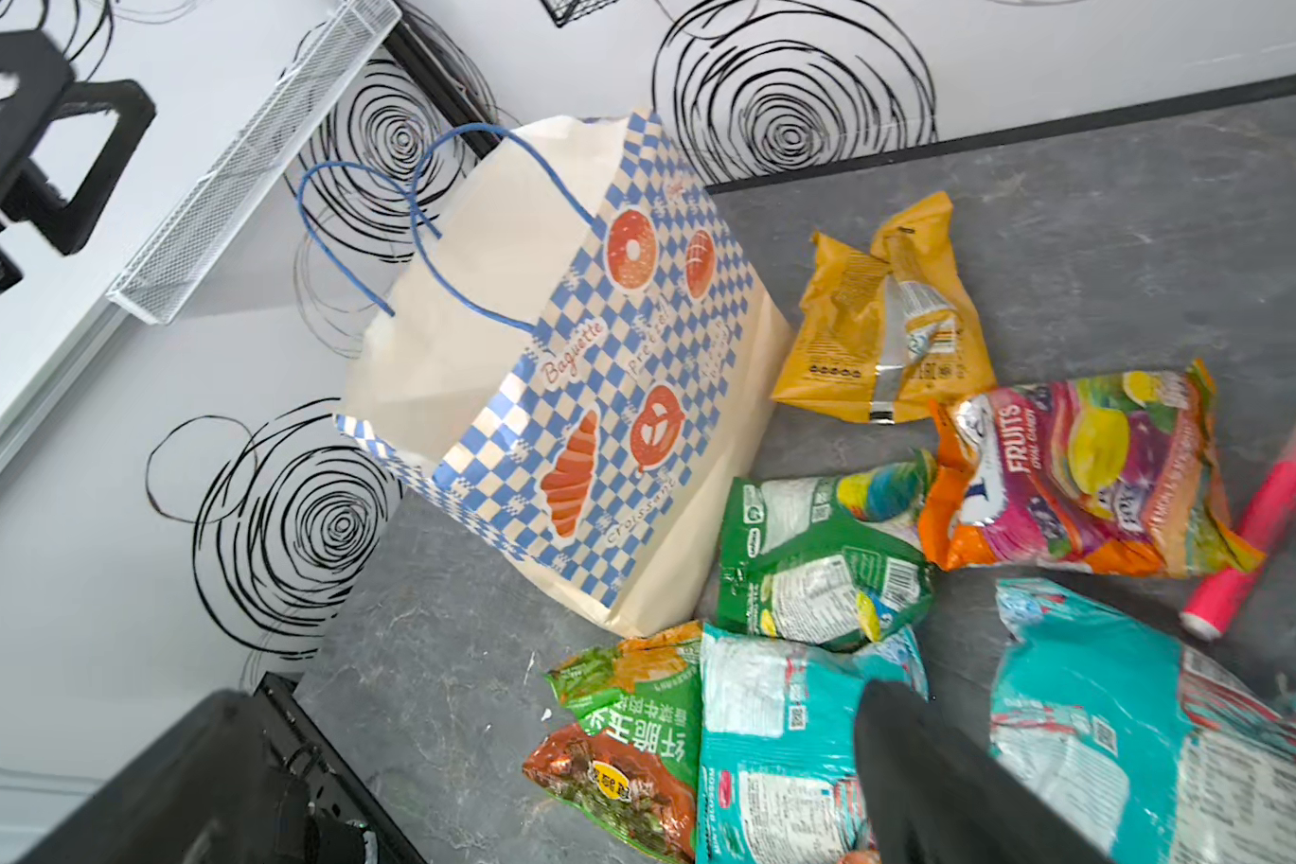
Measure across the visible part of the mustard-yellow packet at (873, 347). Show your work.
Actual span ≈ 14.2 cm
Edge pixels: (849, 246), (892, 422)
Span in pixels = √((892 − 849)² + (422 − 246)²) = 181 px
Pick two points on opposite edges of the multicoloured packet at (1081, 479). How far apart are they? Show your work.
Actual span ≈ 10.4 cm
Edge pixels: (1068, 380), (1093, 570)
Span in pixels = √((1093 − 1068)² + (570 − 380)²) = 192 px
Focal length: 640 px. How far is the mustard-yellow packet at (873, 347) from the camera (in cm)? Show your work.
Depth = focal length × actual span ÷ span in pixels = 640 × 14.2 ÷ 181 = 50.2 cm
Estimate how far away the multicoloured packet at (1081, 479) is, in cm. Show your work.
Depth = focal length × actual span ÷ span in pixels = 640 × 10.4 ÷ 192 = 34.7 cm
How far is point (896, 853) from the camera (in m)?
0.084
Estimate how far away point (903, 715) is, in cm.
8.4
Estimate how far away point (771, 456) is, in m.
0.531
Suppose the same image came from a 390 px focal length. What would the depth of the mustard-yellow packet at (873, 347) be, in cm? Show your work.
Depth = focal length × actual span ÷ span in pixels = 390 × 14.2 ÷ 181 = 30.6 cm
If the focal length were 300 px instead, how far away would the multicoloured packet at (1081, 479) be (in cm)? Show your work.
Depth = focal length × actual span ÷ span in pixels = 300 × 10.4 ÷ 192 = 16.2 cm
